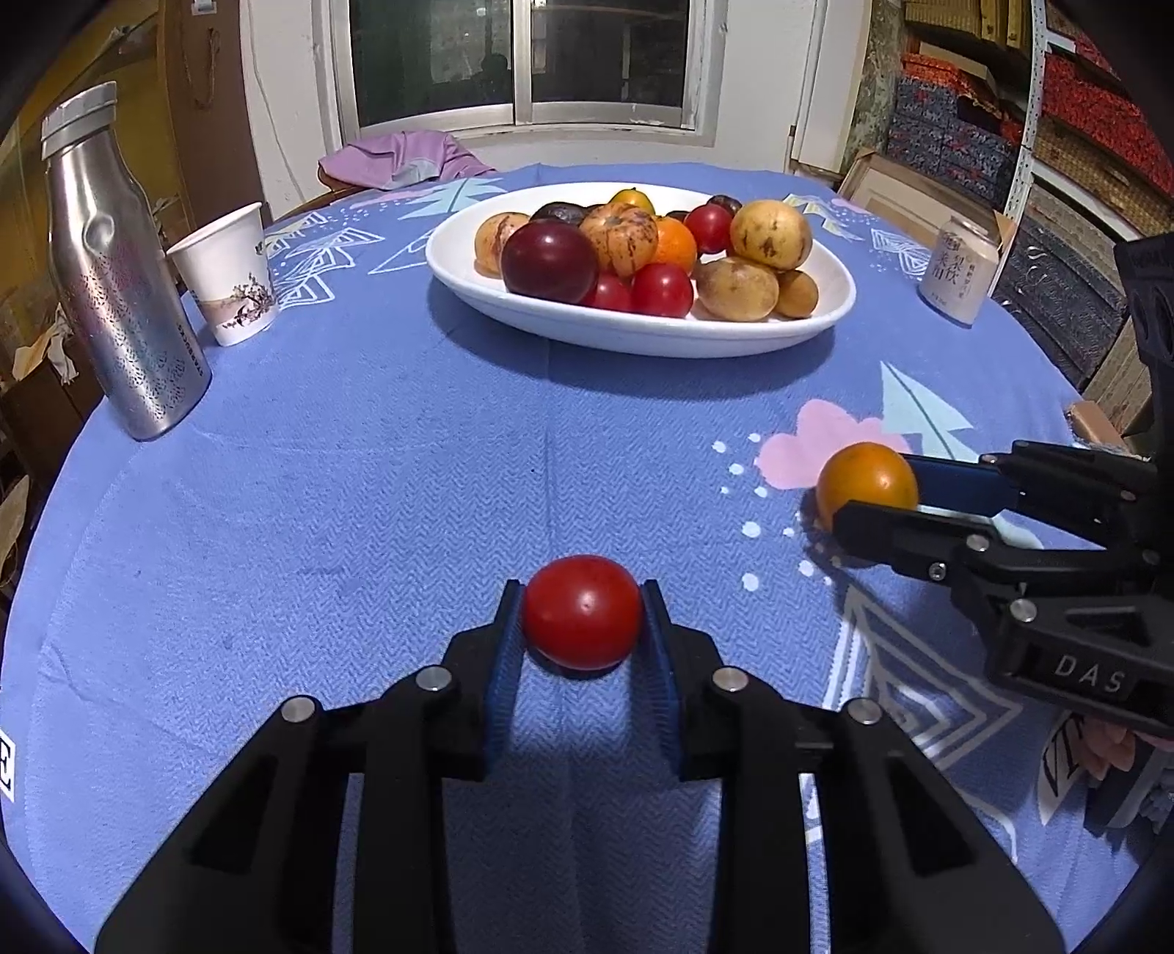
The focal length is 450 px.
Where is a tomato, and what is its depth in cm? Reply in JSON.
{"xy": [580, 604], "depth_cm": 10.5}
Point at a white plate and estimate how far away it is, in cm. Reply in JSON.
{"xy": [450, 246], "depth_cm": 24.0}
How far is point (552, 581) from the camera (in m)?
0.109
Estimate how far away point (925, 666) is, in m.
0.112
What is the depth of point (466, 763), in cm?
6.5
